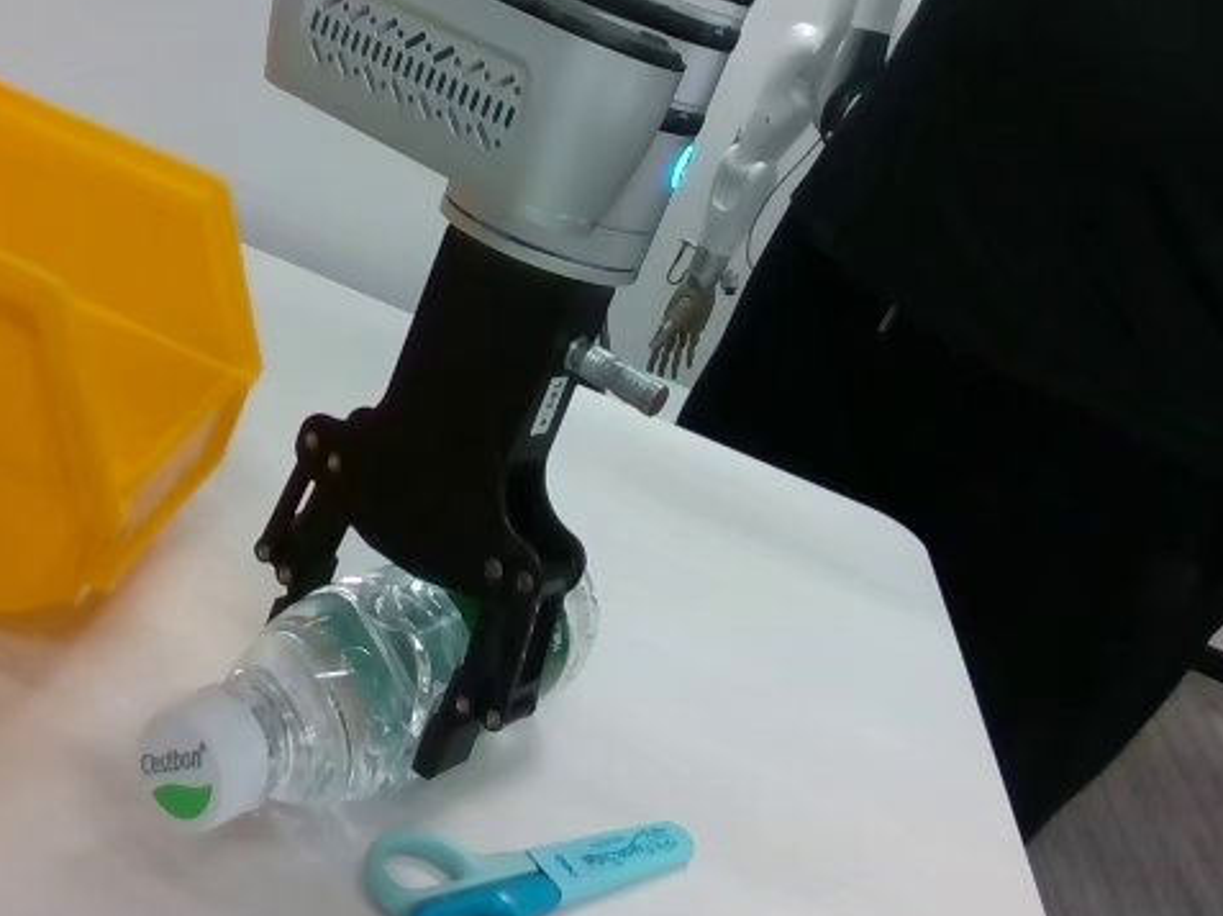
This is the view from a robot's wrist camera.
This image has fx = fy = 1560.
Would moving the bottle cap located at (x=206, y=765) left or right bring it to the horizontal centre of the image?
right
Is the bottle cap located at (x=206, y=765) too wide for fingers limited to a 1 cm opening? Return a boolean.
true
